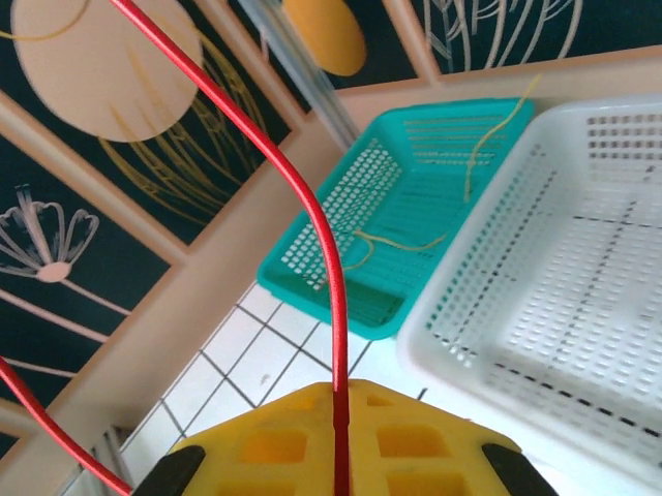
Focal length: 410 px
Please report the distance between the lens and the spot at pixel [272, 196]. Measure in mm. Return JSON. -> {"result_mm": 819}
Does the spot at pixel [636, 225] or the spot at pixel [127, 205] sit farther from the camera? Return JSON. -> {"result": "spot at pixel [127, 205]"}
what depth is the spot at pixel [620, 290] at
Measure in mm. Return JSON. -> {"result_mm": 393}
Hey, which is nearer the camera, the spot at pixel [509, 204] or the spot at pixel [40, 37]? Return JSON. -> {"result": "spot at pixel [509, 204]"}
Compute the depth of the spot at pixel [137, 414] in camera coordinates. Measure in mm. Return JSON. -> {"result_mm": 742}
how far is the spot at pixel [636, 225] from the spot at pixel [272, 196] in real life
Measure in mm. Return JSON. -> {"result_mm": 595}
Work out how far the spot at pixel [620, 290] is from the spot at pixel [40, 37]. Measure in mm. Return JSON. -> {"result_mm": 770}
